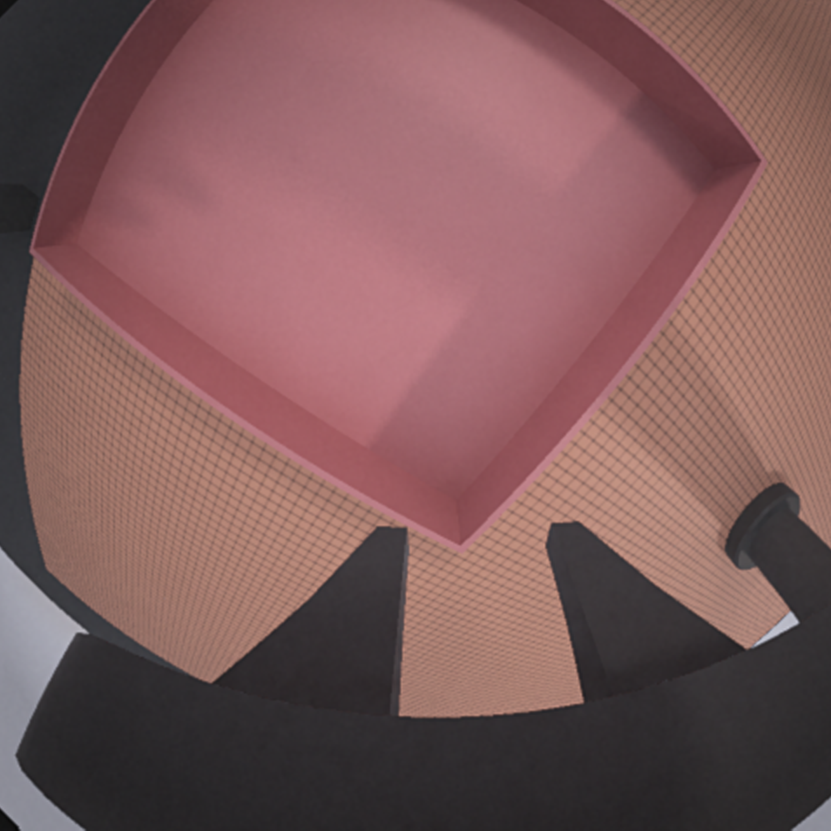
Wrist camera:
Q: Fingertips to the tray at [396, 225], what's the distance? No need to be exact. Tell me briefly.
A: roughly 14 centimetres
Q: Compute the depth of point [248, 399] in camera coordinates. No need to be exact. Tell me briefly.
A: Looks like 16 centimetres.
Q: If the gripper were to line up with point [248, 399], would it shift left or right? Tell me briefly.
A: Left, judging by the image.
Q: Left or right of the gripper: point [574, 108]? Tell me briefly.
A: My answer: right.
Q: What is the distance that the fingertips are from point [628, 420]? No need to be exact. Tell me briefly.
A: I'd put it at 15 centimetres.
